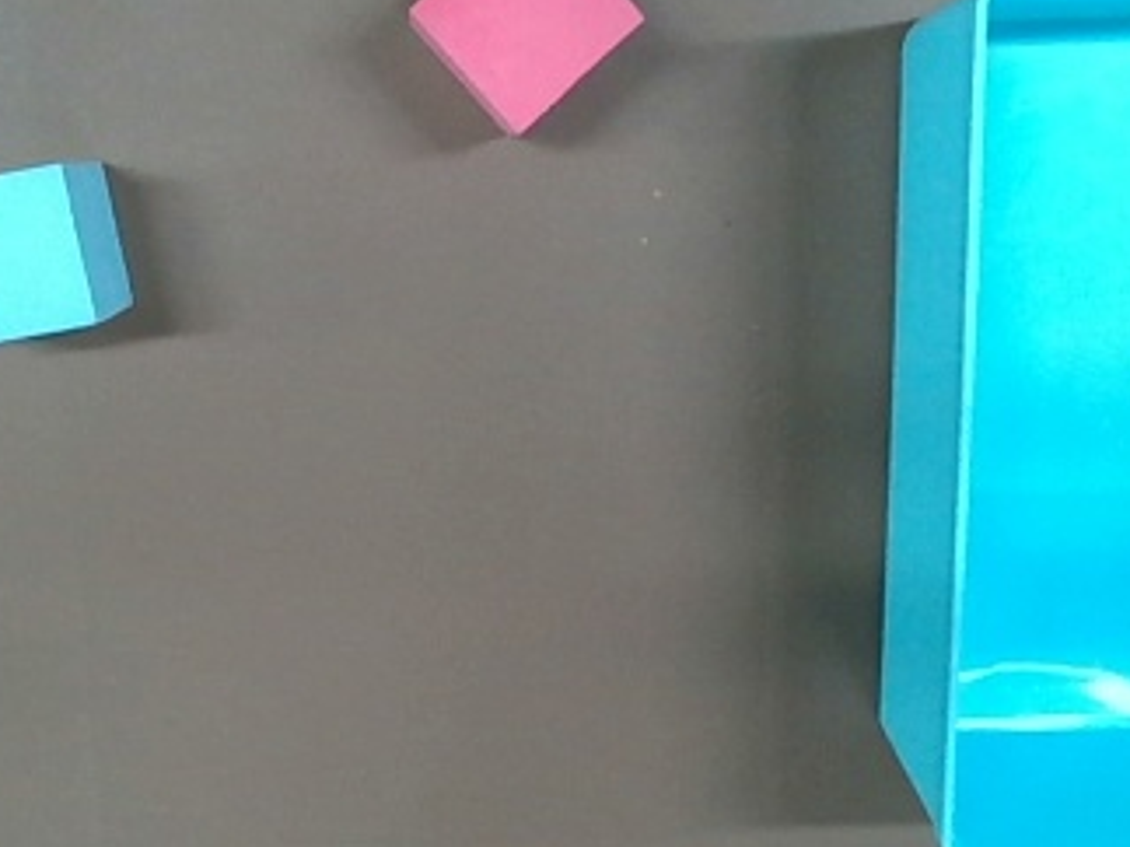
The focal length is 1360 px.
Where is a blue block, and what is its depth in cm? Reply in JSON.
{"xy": [19, 246], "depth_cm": 47.9}
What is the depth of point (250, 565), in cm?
57.8
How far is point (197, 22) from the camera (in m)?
0.54
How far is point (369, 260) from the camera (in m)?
0.55
